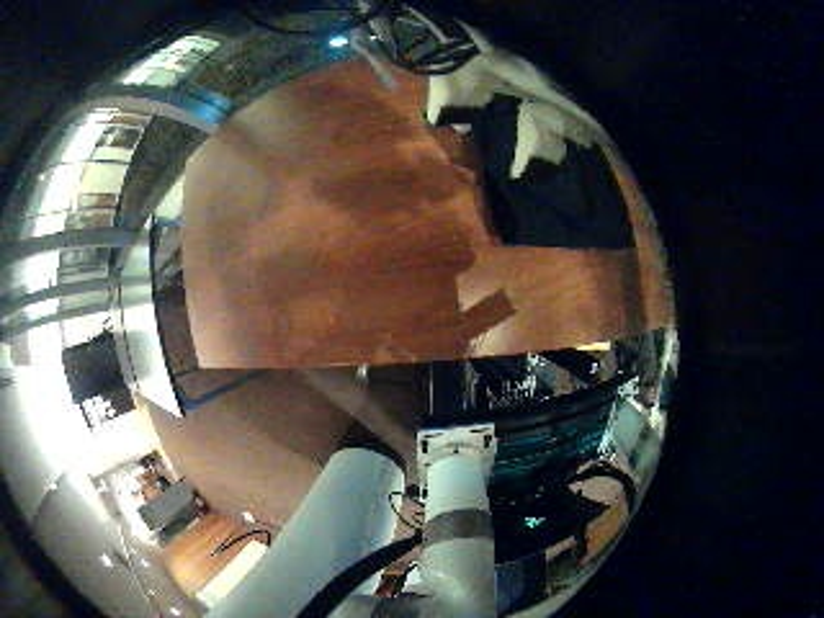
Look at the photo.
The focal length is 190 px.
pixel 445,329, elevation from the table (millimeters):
0
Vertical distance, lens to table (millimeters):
232
